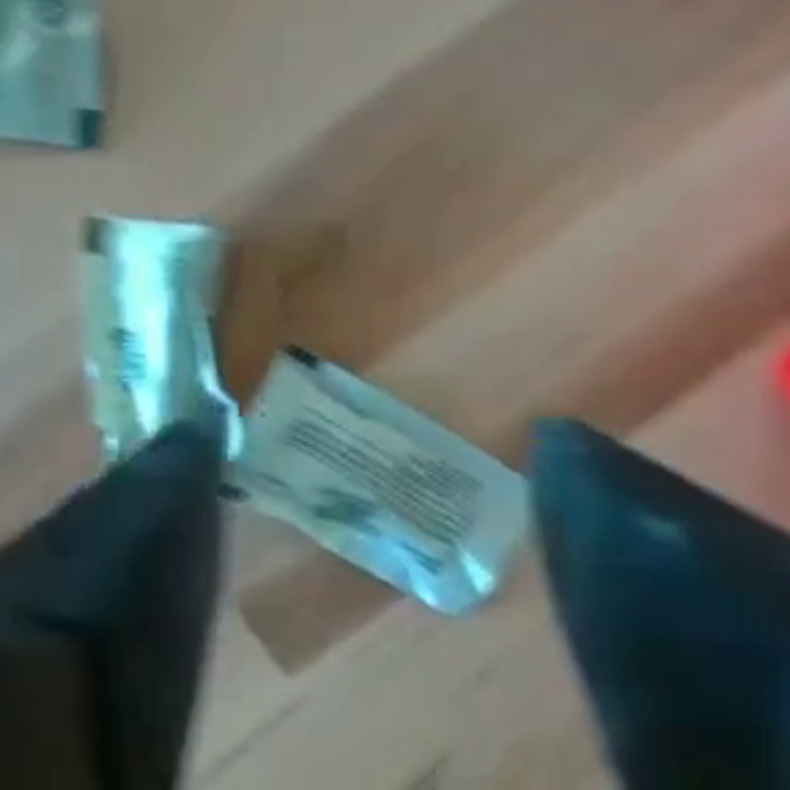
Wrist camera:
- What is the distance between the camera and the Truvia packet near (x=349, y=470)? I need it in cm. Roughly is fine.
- 18 cm
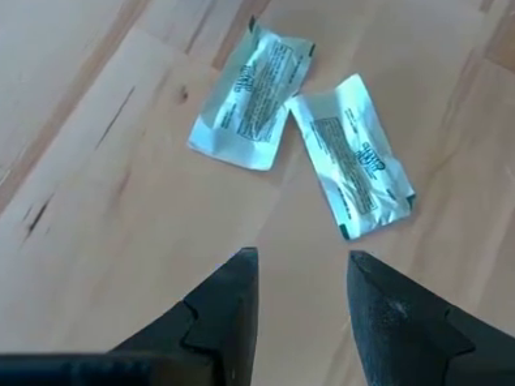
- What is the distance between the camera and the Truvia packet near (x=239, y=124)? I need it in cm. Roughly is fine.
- 17 cm
